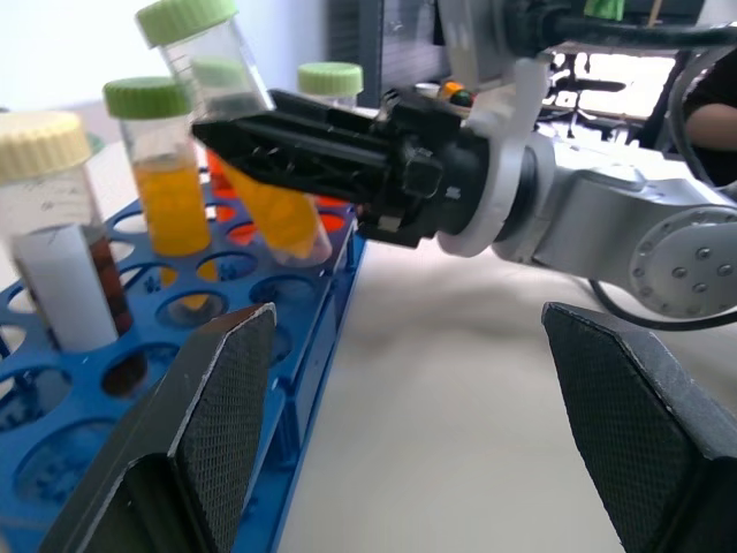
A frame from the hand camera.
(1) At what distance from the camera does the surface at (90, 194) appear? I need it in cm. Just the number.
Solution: 14.5
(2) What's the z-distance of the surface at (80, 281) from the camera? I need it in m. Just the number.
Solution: 0.146
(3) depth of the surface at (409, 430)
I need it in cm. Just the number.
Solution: 19.4
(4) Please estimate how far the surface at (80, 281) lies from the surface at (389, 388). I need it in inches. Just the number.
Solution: 5.3
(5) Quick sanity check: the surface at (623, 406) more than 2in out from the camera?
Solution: yep
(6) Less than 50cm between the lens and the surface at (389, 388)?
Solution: yep
